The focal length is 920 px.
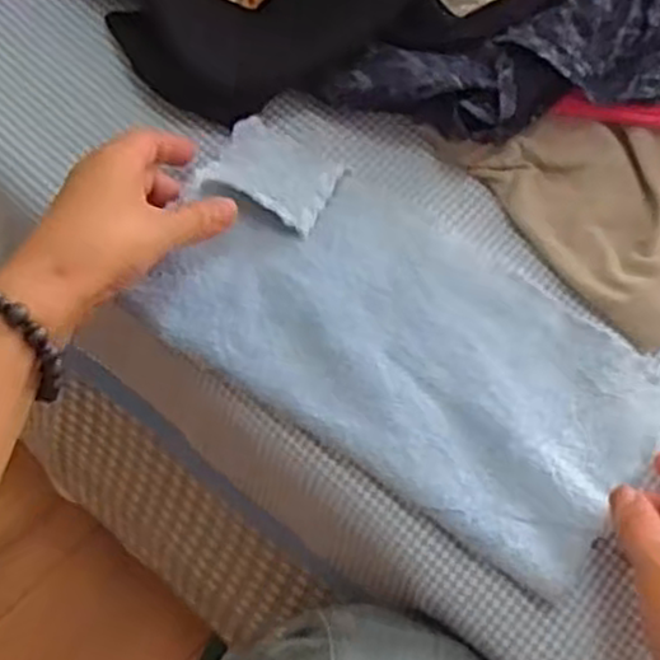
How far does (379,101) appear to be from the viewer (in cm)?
53.8

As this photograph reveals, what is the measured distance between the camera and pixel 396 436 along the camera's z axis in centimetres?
46.8

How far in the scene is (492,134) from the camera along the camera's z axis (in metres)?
0.526

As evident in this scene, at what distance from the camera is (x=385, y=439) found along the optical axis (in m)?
0.467

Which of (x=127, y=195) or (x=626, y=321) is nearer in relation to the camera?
(x=127, y=195)

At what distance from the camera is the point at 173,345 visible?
0.487m

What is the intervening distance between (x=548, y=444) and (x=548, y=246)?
119 mm

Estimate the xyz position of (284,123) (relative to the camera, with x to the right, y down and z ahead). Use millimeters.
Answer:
(-27, -121, 544)

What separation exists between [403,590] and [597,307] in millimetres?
188

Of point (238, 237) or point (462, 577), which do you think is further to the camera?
point (238, 237)

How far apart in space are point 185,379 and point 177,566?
0.205 metres

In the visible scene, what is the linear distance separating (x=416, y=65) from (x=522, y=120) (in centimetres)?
6.9

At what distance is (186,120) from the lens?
55.1cm

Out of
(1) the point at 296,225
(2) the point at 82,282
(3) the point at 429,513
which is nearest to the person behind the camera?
(2) the point at 82,282

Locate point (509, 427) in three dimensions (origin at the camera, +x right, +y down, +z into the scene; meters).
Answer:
(0.092, 0.051, 0.475)

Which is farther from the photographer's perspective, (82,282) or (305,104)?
(305,104)

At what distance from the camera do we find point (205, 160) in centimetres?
53.0

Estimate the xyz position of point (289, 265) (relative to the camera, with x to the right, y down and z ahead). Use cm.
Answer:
(-2.2, -3.6, 50.5)

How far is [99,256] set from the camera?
0.418m

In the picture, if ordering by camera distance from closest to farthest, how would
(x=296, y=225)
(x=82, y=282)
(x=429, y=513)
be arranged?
(x=82, y=282), (x=429, y=513), (x=296, y=225)

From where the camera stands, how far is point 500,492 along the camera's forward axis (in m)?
0.462

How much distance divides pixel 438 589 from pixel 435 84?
0.277 metres

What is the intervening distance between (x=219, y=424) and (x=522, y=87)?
26.5cm
